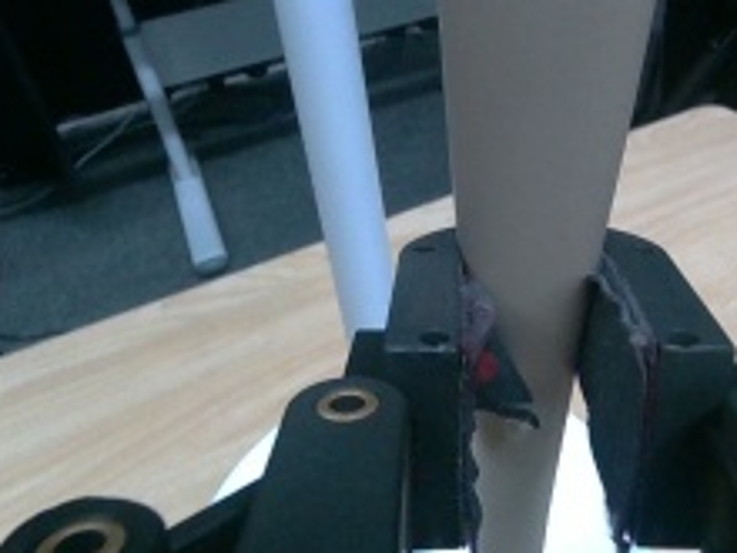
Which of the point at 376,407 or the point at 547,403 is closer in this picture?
the point at 376,407

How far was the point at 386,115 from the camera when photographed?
187.3 cm

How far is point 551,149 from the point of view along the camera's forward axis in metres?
0.078

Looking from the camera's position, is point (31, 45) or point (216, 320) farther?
point (31, 45)

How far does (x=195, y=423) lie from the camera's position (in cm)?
42.2

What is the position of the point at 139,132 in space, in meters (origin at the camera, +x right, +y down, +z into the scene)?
(-0.582, -0.372, 1.943)

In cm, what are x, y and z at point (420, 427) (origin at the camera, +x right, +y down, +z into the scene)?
(0.6, 1.6, 7.9)

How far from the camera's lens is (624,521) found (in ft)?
0.273

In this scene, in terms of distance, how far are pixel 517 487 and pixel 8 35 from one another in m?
1.549

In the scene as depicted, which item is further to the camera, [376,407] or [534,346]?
[534,346]

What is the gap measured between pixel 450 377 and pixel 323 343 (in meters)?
0.380

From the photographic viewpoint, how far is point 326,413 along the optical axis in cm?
7.2

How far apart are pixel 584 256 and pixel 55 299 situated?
1516 mm

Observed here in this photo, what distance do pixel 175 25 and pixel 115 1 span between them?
117 millimetres

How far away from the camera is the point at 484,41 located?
0.239 ft

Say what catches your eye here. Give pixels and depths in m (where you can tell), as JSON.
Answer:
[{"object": "pale beige plastic utensil handle", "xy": [551, 68], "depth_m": 0.072}, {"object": "white pole", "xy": [319, 102]}]

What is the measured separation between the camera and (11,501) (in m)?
0.404

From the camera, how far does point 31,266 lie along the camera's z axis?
1.566 m
